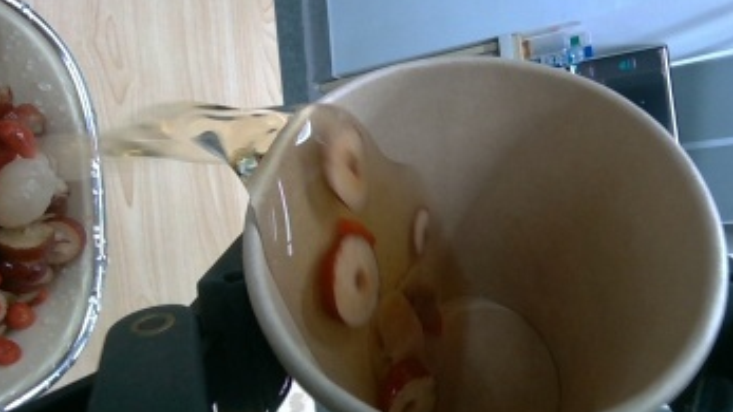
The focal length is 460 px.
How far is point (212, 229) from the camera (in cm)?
38.5
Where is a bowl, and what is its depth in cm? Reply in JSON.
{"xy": [567, 258], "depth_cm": 11.4}
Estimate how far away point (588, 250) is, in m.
0.10
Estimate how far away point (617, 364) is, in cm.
8.6
